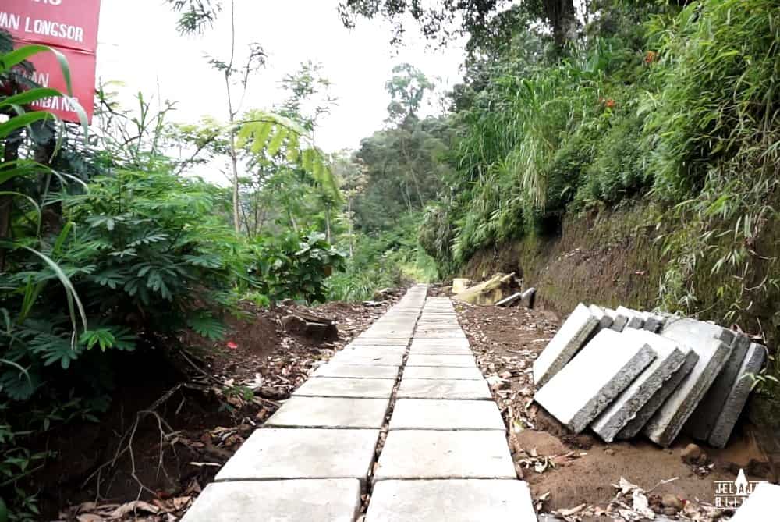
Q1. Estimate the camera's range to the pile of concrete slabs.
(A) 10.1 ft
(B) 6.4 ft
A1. B

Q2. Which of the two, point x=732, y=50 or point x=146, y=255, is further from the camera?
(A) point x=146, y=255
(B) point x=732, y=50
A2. B

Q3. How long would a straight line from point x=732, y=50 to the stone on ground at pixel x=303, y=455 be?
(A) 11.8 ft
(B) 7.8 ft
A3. B

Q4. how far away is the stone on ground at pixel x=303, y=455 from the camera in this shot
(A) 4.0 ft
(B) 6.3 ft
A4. B

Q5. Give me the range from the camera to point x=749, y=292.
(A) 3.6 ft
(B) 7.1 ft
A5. B

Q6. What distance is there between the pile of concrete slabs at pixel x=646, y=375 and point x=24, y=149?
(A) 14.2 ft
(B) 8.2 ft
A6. B

